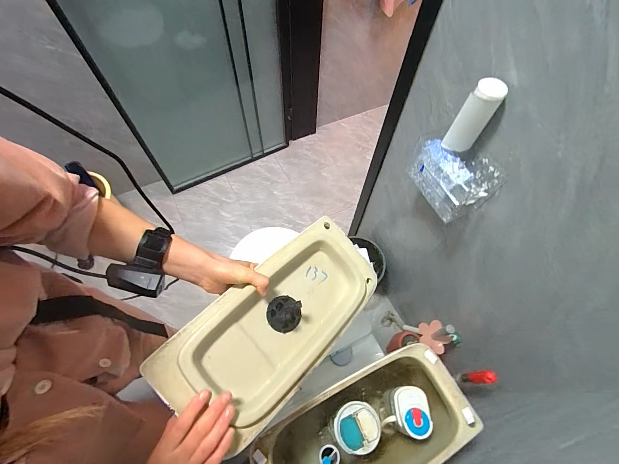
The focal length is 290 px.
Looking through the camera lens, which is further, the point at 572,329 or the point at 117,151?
the point at 117,151

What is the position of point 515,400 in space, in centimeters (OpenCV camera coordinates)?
(52.5, 42.9, 73.6)

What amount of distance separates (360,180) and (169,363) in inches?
56.85

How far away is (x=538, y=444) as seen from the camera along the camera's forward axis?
0.513 meters

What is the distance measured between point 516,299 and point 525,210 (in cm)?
23.0

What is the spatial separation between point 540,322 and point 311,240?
0.554 metres

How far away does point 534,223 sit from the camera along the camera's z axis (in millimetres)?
569

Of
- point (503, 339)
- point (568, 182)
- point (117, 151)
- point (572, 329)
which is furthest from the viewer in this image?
point (117, 151)

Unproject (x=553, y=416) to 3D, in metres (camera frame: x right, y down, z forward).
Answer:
(0.478, 0.362, 0.565)

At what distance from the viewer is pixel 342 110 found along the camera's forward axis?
1820mm

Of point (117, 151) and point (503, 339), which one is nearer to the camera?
point (503, 339)

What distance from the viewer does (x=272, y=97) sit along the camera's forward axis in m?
1.672

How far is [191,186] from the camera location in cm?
166.3

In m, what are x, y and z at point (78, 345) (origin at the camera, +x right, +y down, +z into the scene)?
(-0.310, 0.152, 0.388)

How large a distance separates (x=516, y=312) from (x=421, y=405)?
1.199 feet

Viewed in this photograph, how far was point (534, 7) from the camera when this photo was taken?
0.436 meters

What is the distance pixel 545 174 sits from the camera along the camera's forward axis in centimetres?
51.3

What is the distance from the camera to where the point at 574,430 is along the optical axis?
1.633ft

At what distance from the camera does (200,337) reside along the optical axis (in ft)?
1.346

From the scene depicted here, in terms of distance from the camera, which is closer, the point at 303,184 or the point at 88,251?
the point at 88,251

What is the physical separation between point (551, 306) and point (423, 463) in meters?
0.403

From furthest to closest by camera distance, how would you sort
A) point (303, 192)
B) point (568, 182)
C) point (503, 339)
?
1. point (303, 192)
2. point (503, 339)
3. point (568, 182)

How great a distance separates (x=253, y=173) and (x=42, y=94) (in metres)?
0.938
